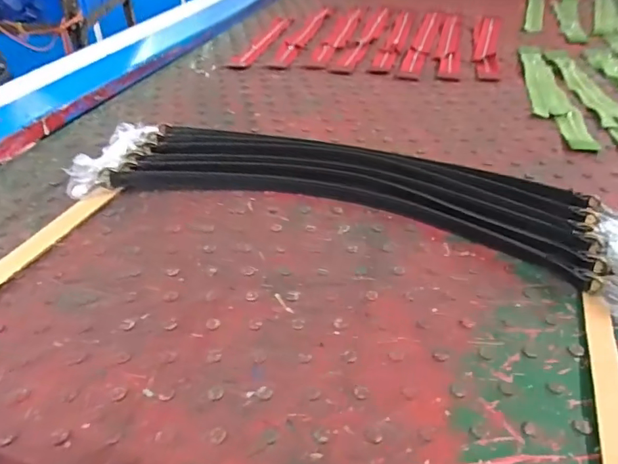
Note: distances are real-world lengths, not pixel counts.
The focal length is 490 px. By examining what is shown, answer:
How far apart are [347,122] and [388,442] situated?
435mm

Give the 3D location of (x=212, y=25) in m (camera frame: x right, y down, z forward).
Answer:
(-0.189, -0.404, 0.965)

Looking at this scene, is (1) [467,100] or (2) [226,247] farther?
(1) [467,100]

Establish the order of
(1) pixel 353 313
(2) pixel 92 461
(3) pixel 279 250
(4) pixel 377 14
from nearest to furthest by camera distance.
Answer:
(2) pixel 92 461
(1) pixel 353 313
(3) pixel 279 250
(4) pixel 377 14

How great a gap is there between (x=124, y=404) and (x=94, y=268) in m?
0.147

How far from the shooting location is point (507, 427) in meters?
0.300

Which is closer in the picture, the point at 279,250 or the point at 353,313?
the point at 353,313

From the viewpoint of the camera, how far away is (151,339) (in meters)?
0.351

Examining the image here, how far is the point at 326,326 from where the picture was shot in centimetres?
36.2

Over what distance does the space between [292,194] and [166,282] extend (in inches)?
6.39

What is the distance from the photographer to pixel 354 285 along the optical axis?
0.395m

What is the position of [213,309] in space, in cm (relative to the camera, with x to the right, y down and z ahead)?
(-7.2, 5.9, 37.5)

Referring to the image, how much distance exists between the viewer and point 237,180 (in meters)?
0.520

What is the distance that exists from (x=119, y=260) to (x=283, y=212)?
0.154 m

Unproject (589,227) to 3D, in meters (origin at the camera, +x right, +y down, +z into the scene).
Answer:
(0.242, -0.004, 0.427)

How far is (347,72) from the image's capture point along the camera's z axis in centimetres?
78.5

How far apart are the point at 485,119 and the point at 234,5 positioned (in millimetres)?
699

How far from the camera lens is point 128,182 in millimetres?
491

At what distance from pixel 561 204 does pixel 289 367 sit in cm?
29.8

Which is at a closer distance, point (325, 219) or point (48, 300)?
point (48, 300)

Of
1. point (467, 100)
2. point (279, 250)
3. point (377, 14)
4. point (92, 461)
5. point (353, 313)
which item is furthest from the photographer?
point (377, 14)

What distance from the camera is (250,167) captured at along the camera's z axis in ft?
1.756

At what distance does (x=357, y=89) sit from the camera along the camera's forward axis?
731mm
